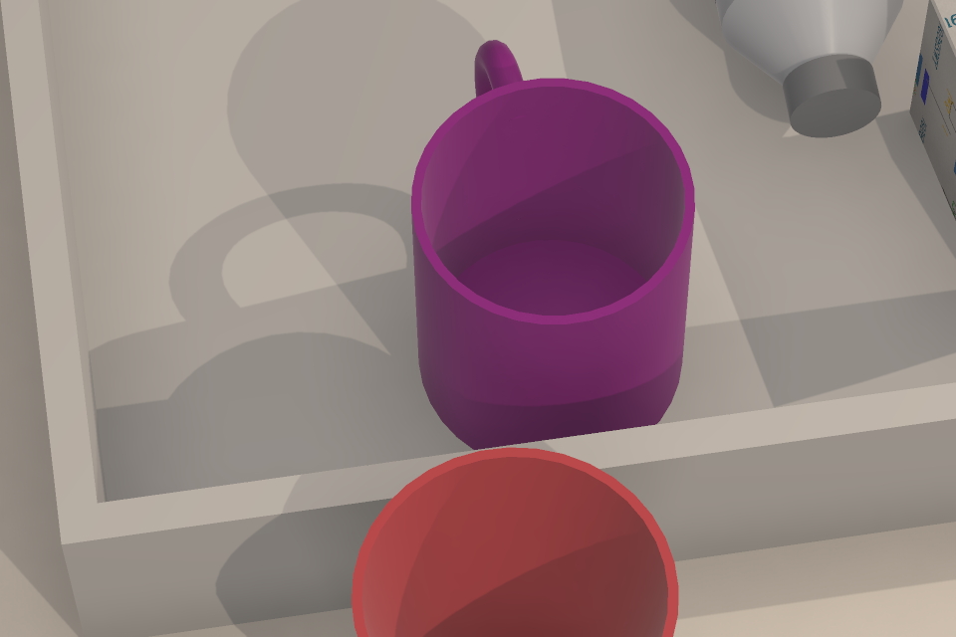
What distance separates the spot at pixel <56, 217> from the camera, in cm? Round it. Write numbers in words.
One hundred nineteen centimetres
Checking: how far is the spot at pixel <781, 222> from my camera right now, in cm? Round it. Write numbers in words.
One hundred twenty-seven centimetres
The mug @ <550, 244> is how far from the camera, in cm? Round it. Write numbers in words.
One hundred twenty-six centimetres
